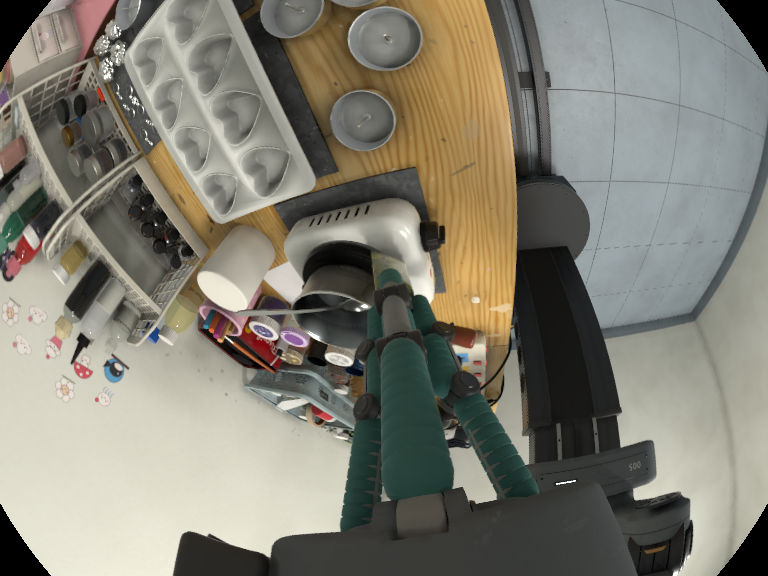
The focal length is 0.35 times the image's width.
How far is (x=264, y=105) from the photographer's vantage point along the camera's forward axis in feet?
0.598

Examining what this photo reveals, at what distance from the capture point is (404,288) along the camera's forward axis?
134 millimetres

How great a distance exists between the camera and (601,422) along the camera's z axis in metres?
0.425

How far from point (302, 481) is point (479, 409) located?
902 millimetres

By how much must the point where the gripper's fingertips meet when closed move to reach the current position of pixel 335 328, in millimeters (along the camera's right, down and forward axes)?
(-67, 35, 135)

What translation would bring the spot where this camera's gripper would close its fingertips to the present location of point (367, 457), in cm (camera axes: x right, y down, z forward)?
(-1.6, 5.9, -7.9)

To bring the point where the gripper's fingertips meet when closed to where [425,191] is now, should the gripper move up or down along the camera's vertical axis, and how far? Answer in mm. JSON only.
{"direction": "up", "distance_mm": 114}

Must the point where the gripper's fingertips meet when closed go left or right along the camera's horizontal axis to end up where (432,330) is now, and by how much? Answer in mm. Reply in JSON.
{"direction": "right", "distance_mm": 19}

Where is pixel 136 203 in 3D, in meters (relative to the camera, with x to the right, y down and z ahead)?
(-0.413, -0.141, 0.289)

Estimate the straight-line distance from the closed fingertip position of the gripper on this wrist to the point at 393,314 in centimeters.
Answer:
5.8

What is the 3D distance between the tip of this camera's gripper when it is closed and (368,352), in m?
0.040

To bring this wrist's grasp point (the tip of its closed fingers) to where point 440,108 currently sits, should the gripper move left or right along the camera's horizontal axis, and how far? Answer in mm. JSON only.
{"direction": "right", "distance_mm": 41}

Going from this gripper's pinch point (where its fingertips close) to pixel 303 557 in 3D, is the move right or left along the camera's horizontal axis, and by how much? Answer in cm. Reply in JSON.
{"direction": "left", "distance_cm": 2.4}

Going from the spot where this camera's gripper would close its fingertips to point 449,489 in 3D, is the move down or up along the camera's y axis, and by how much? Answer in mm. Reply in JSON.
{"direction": "down", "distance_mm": 28}

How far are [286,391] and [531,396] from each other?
572mm

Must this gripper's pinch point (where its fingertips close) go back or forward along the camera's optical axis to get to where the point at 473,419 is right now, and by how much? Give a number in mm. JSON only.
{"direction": "back", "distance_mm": 75}

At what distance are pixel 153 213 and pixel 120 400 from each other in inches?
13.23

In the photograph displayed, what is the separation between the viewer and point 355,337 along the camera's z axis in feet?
1.001

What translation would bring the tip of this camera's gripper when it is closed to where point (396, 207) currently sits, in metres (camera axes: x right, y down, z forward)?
(0.003, -0.090, 0.069)

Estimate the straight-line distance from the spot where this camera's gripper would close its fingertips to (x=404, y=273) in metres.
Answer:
0.048
